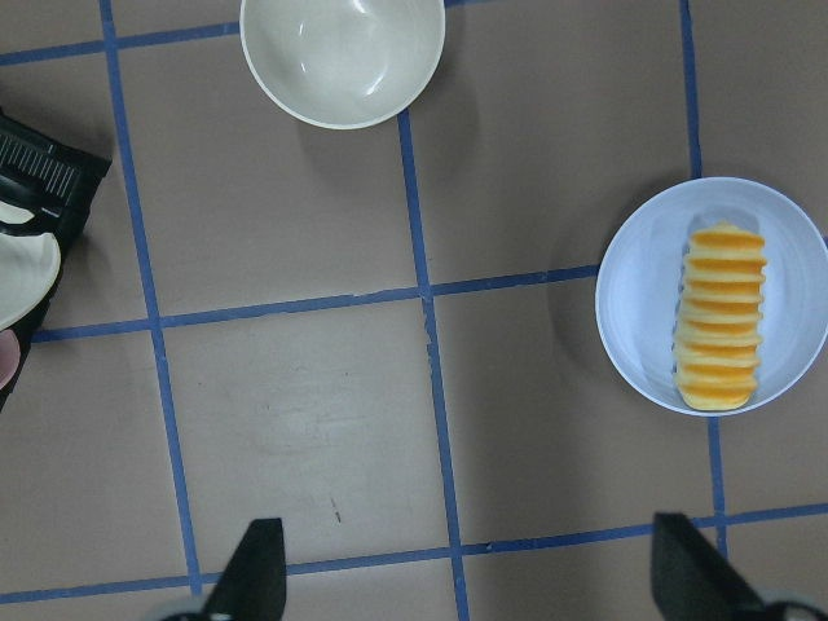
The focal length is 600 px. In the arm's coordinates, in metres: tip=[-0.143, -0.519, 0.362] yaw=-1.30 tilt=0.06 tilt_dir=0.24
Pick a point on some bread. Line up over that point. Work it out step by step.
Bread: pixel (721, 334)
Where the gripper would land: (434, 356)
Error right in the image ≈ 0.230 m
Error up in the image ≈ 0.019 m
Image right, in the arm's axes = (cos(yaw), sin(yaw)) = (cos(-1.30), sin(-1.30)) = (0.267, -0.964)
Image up, in the arm's axes = (-sin(yaw), cos(yaw)) = (0.964, 0.267)
Move = error right × image right + error up × image up = 0.230 × (0.267, -0.964) + 0.019 × (0.964, 0.267) = (0.080, -0.217) m
New position = tip + move = (-0.143, -0.519) + (0.080, -0.217) = (-0.063, -0.736) m
Length of the move = √(0.080² + (-0.217)²) = 0.231 m
Lined up before moving (within 0.02 m)? 0.231 ≥ 0.02, so no
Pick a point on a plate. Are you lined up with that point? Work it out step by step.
Plate: pixel (633, 311)
Where the gripper would land: (434, 356)
Error right in the image ≈ 0.174 m
Error up in the image ≈ 0.037 m
Image right, in the arm's axes = (cos(yaw), sin(yaw)) = (cos(-1.30), sin(-1.30)) = (0.267, -0.964)
Image up, in the arm's axes = (-sin(yaw), cos(yaw)) = (0.964, 0.267)
Move = error right × image right + error up × image up = 0.174 × (0.267, -0.964) + 0.037 × (0.964, 0.267) = (0.082, -0.158) m
New position = tip + move = (-0.143, -0.519) + (0.082, -0.158) = (-0.061, -0.677) m
Length of the move = √(0.082² + (-0.158)²) = 0.178 m
Lined up (within 0.02 m)? 0.178 ≥ 0.02, so no
